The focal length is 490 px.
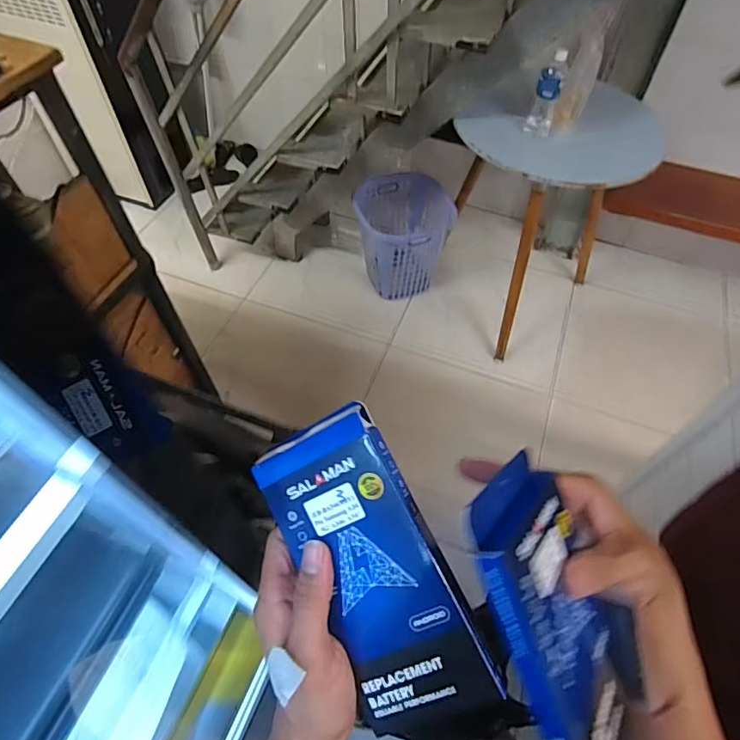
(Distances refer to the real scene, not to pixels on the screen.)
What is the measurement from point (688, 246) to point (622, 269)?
274 mm

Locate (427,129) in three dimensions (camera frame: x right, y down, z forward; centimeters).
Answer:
(15.6, -64.9, 128.2)

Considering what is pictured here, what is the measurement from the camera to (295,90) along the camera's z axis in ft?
6.805

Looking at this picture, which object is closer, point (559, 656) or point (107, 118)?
point (559, 656)

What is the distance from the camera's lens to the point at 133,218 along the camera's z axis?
2035 mm

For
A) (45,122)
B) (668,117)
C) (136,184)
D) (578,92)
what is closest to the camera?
(45,122)

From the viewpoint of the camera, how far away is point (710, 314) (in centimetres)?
184.5

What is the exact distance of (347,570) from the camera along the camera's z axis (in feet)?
0.974

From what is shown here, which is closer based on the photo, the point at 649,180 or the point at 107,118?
the point at 649,180

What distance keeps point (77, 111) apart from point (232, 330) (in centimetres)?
86.3

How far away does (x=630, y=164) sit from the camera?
1.488 m

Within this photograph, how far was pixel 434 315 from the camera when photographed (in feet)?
6.033

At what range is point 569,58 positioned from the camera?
41.00 inches

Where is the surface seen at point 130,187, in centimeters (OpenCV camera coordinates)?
(-94.7, -72.2, 194.0)

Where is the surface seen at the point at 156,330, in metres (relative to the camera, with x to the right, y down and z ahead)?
(-0.518, -0.097, 1.205)

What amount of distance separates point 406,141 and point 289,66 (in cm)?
102.6

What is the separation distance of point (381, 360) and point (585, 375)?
2.335 ft

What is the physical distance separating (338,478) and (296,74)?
2193 millimetres

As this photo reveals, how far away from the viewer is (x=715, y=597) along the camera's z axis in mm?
471

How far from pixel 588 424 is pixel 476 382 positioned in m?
0.392

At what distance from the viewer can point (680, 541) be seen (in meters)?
0.534

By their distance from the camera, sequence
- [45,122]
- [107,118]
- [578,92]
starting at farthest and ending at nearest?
[107,118]
[578,92]
[45,122]
